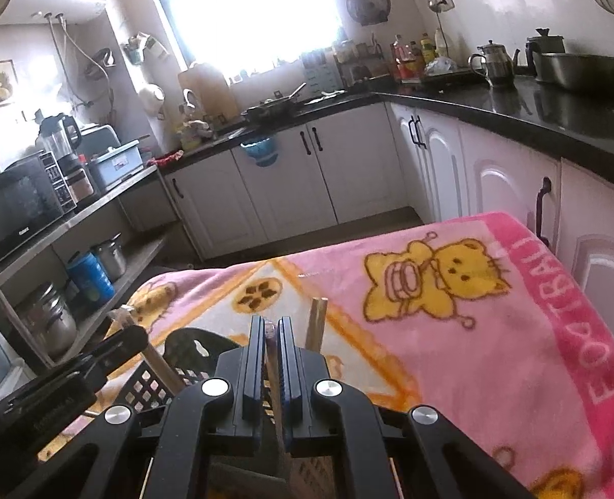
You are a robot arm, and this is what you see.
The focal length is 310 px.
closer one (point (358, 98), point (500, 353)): point (500, 353)
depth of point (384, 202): 1.7 meters
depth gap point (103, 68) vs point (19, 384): 0.8 meters
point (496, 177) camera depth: 0.6 meters
